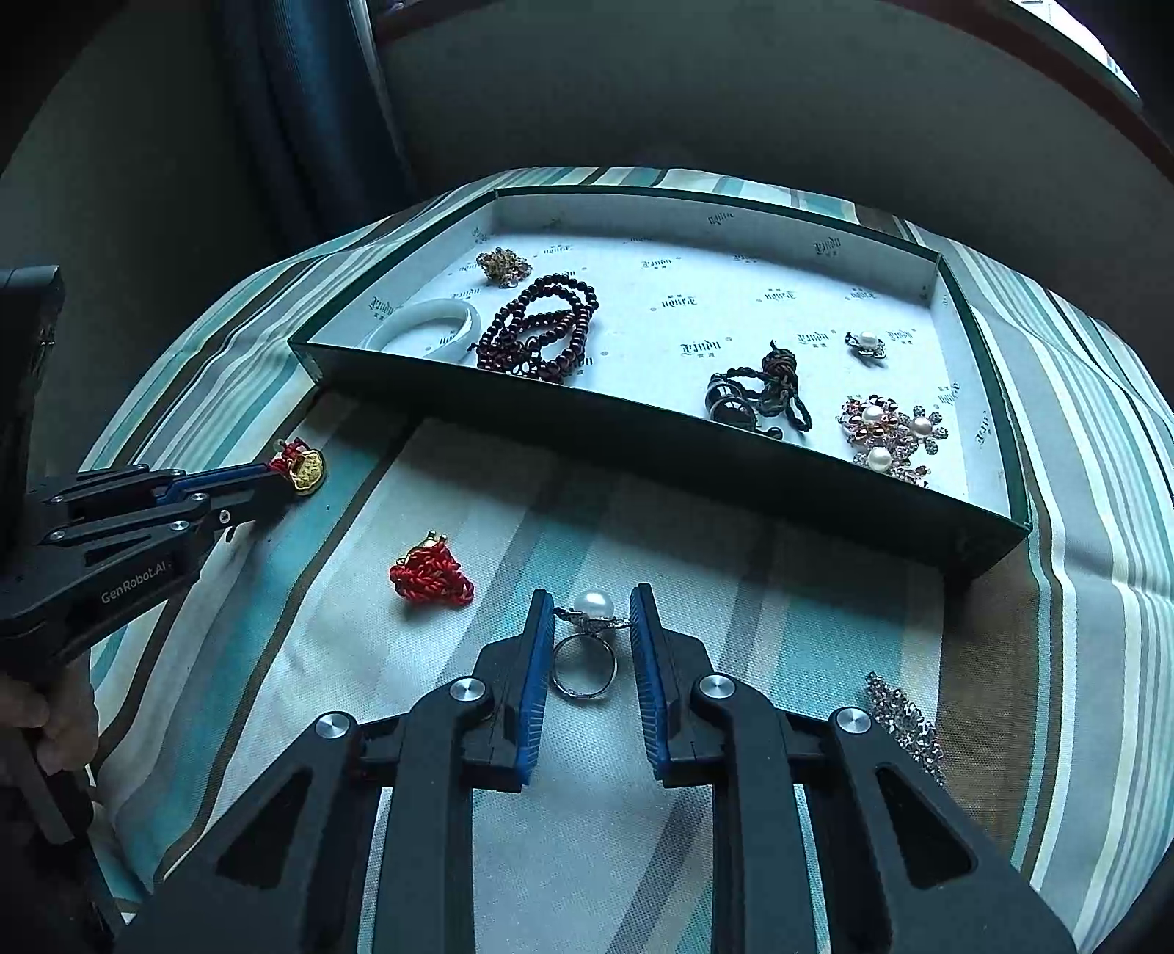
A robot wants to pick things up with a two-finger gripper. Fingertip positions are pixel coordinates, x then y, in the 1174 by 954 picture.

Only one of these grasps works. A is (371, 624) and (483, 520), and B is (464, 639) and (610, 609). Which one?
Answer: A

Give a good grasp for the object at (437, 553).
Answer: [[383, 622], [477, 528]]

